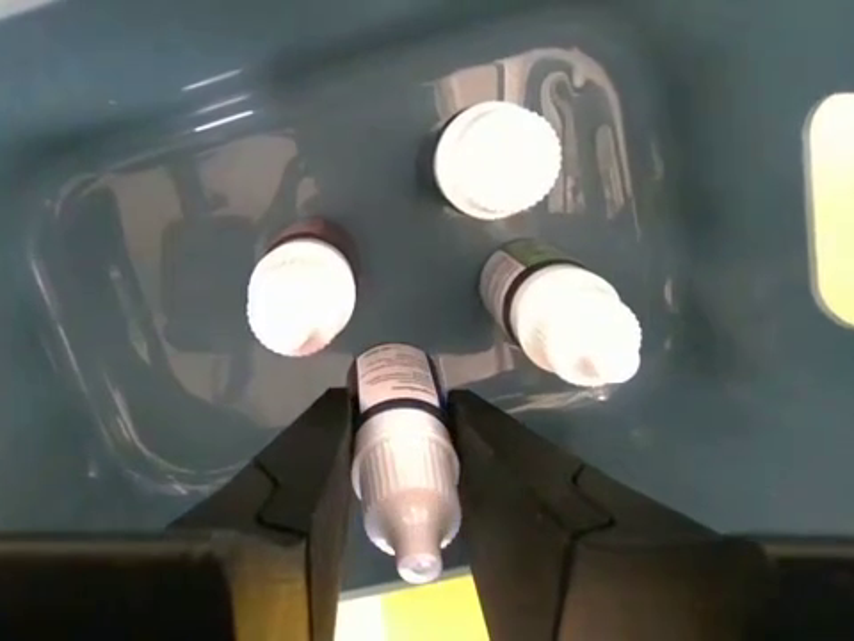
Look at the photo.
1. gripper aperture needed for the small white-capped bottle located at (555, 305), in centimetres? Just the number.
1.7
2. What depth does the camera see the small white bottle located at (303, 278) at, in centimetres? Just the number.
9.0
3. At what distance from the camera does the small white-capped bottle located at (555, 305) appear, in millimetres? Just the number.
89
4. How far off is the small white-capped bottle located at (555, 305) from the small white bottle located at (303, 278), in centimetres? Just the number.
3.9
